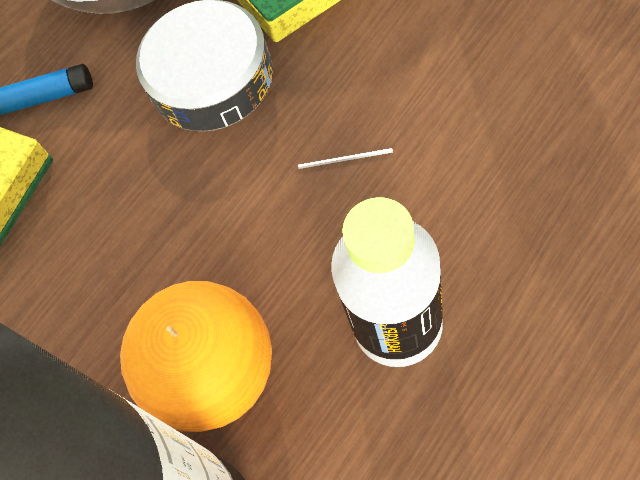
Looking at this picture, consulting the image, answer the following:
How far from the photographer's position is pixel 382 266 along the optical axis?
13.29 inches

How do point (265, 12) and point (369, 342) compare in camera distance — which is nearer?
point (369, 342)

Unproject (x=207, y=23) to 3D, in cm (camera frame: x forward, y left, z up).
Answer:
(51.8, 7.3, 14.0)

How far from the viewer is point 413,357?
0.431m

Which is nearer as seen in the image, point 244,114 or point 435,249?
point 435,249

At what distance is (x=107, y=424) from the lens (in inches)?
9.61

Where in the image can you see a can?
[205, 65]

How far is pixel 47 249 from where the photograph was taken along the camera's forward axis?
50.8cm

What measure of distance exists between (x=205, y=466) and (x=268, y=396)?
103 mm

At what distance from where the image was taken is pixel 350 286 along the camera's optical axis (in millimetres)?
362

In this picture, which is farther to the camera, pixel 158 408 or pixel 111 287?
pixel 111 287

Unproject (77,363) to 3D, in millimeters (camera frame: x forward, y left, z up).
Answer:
(473, 143, -73)

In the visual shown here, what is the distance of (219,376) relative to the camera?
0.390m

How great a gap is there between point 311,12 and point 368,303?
259mm

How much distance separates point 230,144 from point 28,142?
128 millimetres

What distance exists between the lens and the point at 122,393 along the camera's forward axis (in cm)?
46.1

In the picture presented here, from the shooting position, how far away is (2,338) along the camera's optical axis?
220mm

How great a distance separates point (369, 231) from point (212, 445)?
0.571ft
